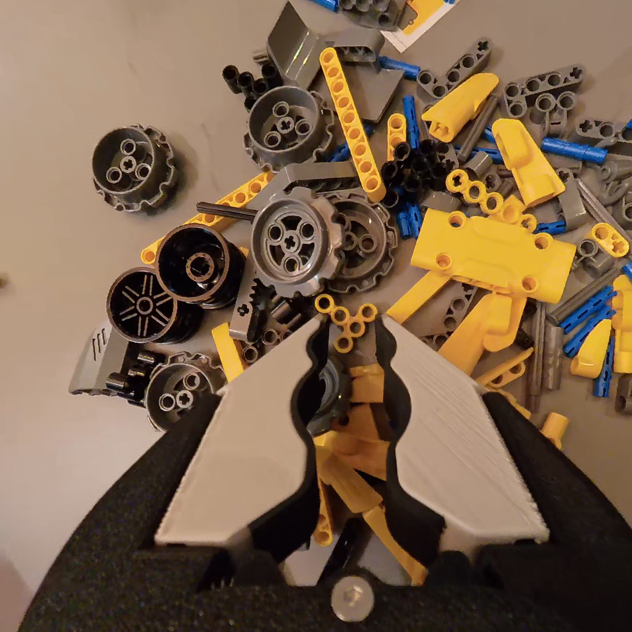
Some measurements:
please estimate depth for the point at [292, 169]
0.160 m
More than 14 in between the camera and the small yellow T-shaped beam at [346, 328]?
No
